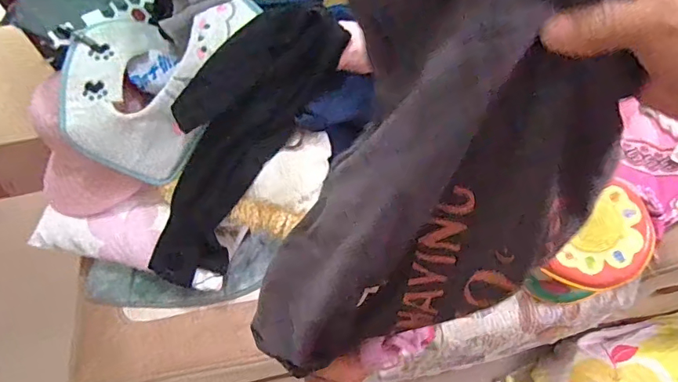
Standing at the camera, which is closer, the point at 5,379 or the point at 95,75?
the point at 95,75

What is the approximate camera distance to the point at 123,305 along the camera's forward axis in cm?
88.6

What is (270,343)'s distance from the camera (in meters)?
0.405

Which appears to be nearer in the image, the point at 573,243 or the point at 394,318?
the point at 394,318

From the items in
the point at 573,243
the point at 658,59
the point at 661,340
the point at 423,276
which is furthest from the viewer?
the point at 661,340

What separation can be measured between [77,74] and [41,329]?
122.0cm

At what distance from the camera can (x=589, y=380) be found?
1.052 meters

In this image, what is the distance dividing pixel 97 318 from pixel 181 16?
583 mm

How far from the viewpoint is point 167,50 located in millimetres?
877

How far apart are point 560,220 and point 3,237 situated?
6.399ft

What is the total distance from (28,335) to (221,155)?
4.301ft

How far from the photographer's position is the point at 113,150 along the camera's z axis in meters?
0.776

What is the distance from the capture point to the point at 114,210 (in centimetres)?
86.1

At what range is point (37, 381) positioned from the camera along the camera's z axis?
1543mm

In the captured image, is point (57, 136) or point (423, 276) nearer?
point (423, 276)

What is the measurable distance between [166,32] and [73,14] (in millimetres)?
180

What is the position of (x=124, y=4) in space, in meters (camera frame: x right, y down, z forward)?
(-0.407, -0.355, 0.926)

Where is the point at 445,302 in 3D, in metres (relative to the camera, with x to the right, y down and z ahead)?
(0.089, 0.093, 0.371)

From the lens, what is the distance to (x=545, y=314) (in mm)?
925

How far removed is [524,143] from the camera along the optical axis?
278mm

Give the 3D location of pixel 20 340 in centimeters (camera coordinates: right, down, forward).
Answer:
(-106.8, 50.7, 160.2)

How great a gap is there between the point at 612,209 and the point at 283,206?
1.836 ft

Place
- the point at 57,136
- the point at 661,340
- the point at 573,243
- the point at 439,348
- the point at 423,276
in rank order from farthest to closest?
the point at 661,340, the point at 439,348, the point at 57,136, the point at 573,243, the point at 423,276
